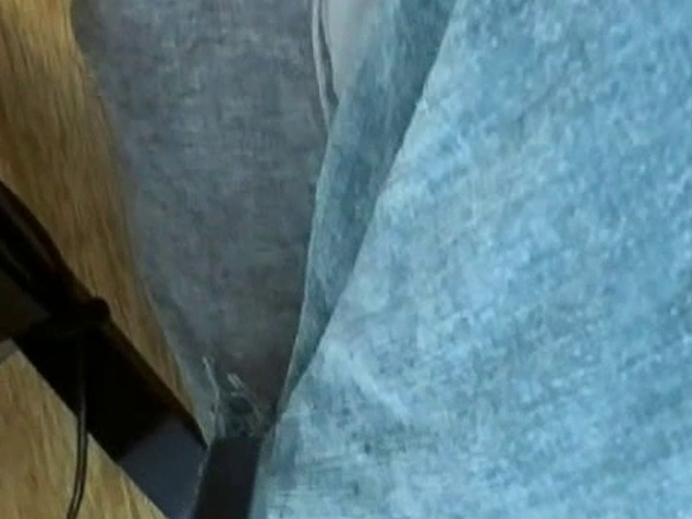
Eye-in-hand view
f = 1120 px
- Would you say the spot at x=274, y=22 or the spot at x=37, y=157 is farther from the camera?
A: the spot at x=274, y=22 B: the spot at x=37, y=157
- B
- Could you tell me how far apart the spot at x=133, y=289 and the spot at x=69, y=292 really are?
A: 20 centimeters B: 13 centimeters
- B
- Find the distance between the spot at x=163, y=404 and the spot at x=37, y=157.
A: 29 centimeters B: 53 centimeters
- A
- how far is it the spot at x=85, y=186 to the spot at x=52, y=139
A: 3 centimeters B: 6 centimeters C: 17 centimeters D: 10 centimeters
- B
